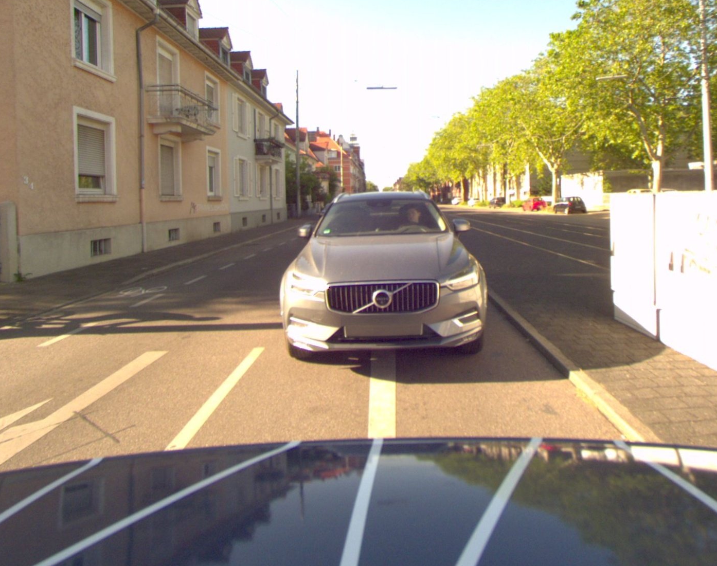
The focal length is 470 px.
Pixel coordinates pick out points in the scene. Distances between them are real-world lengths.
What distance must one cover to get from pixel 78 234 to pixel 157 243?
148 inches

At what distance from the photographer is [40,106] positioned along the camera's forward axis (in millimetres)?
9815

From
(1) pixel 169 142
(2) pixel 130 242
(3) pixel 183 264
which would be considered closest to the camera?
(3) pixel 183 264

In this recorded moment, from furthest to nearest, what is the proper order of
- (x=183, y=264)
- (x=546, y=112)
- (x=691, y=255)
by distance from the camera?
(x=546, y=112)
(x=183, y=264)
(x=691, y=255)

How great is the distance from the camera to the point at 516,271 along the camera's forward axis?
31.3 feet

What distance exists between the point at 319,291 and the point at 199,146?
53.4ft

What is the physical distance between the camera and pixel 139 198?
14.0 meters

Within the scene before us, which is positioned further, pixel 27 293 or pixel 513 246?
pixel 513 246

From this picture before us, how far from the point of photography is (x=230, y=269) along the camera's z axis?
12.4 metres

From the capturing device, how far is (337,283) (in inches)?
160

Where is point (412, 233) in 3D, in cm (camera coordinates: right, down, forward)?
(72, -67, 619)

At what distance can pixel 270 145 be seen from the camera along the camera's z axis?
2625cm

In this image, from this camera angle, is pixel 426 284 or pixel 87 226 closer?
pixel 426 284

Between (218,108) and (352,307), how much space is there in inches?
610

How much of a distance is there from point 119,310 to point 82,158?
5.73 meters

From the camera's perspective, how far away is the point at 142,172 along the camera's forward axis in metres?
13.8

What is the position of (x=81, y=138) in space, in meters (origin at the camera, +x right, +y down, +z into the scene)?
(-6.88, -3.63, 11.50)

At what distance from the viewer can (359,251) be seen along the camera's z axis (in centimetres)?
510

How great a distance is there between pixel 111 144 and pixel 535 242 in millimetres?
12647

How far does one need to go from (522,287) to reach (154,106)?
1228 centimetres

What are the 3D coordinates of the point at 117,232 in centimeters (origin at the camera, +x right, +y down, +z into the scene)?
(-649, -144, 1289)

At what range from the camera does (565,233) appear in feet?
58.0

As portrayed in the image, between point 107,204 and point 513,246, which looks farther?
point 513,246
